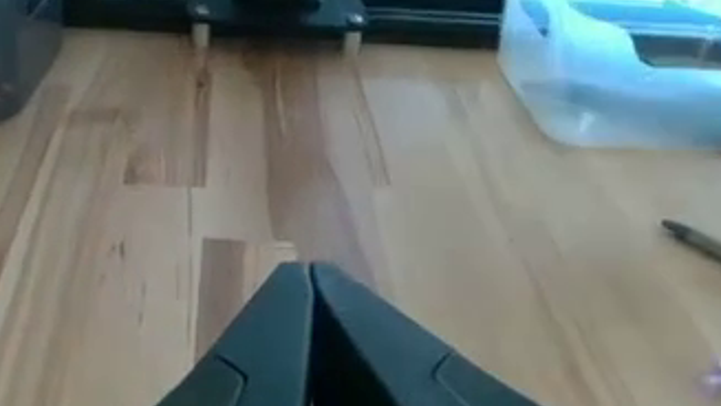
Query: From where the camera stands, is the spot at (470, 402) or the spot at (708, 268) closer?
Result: the spot at (470, 402)
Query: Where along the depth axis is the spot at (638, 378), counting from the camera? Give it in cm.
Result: 31.6 cm
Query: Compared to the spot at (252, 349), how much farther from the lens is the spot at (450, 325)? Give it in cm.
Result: 24.6 cm
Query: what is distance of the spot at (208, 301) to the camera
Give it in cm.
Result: 30.6 cm
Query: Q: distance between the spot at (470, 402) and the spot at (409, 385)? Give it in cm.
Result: 0.6 cm
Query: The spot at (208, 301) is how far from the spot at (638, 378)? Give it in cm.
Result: 18.0 cm
